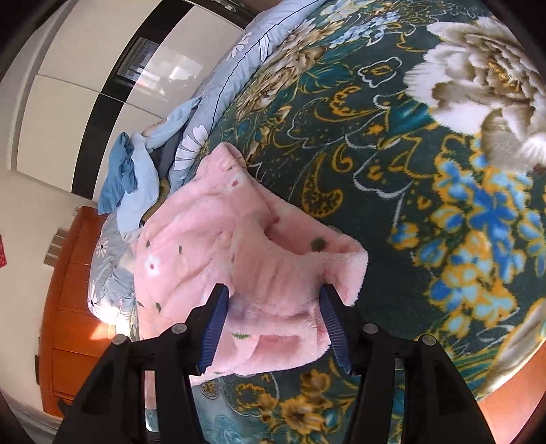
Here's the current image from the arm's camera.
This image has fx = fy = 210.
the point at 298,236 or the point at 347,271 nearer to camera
point at 347,271

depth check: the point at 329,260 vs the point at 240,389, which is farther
point at 240,389

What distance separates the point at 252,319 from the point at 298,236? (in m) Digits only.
0.067

